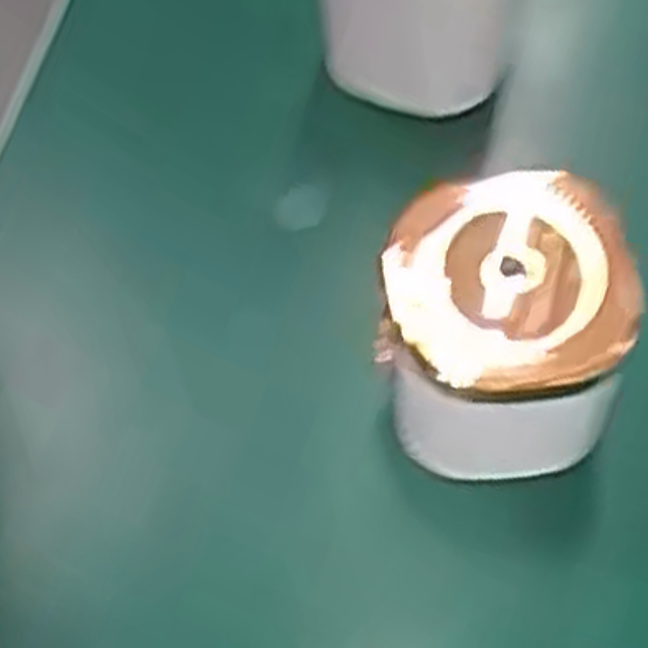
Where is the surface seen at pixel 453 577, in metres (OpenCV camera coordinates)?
(0.045, 0.088, 0.404)

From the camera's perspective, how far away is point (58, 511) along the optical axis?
0.442 metres

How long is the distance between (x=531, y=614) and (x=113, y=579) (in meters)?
0.157

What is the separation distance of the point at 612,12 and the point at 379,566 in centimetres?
20.4

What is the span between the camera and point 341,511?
408 mm

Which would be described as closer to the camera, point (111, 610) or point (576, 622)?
point (576, 622)

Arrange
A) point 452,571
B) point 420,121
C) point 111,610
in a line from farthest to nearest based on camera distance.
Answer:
point 111,610 → point 452,571 → point 420,121

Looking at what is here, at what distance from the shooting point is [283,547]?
0.422 metres

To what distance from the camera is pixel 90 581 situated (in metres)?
0.447

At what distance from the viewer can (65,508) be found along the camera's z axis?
1.445ft

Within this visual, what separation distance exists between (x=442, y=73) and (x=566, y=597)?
0.178 m

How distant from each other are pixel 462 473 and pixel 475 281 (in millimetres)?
71

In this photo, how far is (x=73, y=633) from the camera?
1.491 ft

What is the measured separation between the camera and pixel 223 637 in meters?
0.440

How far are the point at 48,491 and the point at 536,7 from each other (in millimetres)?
246

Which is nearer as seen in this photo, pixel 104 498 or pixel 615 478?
pixel 615 478

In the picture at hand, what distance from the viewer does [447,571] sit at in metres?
0.404

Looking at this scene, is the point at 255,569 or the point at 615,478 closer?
the point at 615,478

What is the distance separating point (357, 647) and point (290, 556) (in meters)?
0.042

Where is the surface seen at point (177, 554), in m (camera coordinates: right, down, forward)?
(-0.054, 0.085, 0.436)

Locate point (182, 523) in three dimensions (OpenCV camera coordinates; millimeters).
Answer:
(-51, 73, 431)

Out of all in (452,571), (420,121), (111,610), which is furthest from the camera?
(111,610)

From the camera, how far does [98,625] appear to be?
0.450 metres
